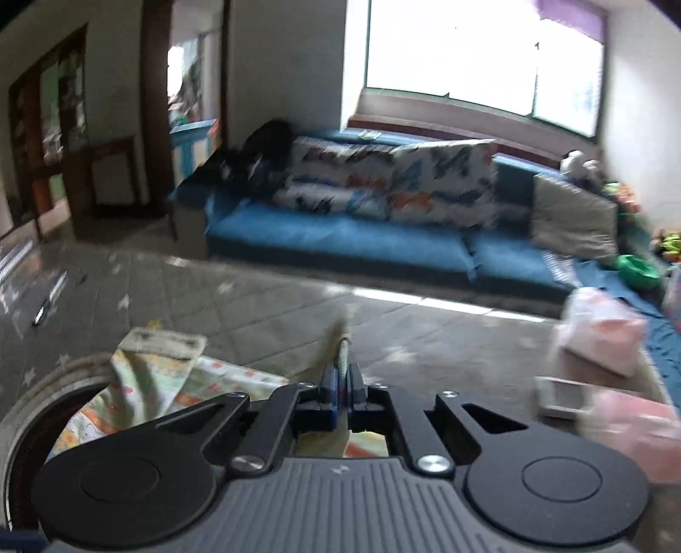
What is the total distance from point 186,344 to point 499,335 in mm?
349

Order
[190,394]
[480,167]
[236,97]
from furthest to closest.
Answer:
[236,97]
[480,167]
[190,394]

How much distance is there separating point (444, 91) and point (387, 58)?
52.6 centimetres

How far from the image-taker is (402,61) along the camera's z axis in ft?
6.40

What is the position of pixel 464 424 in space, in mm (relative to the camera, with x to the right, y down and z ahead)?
(30, 31, 68)

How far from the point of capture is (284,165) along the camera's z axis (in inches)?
64.72

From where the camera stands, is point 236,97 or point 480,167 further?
point 236,97

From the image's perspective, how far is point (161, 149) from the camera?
2.11m

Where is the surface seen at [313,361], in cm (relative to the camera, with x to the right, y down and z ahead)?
(-2.7, 6.4, 30.0)

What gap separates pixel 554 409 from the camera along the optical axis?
0.775 feet

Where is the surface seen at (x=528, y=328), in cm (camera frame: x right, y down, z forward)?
(24.1, 4.2, 35.2)

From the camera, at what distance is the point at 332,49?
1424mm

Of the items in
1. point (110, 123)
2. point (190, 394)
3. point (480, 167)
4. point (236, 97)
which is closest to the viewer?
point (190, 394)

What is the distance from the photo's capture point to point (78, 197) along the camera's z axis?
2222 millimetres

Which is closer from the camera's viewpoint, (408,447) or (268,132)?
(408,447)

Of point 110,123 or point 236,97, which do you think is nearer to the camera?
point 236,97

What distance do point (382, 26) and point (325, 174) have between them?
1.56m

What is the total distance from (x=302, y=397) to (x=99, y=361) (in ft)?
1.01

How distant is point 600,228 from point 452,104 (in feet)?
4.56

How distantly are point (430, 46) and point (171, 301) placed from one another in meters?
2.61

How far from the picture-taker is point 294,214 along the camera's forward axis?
1.47 m

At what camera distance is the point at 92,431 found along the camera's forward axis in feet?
0.64

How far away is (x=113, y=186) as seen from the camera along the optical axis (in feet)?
7.15
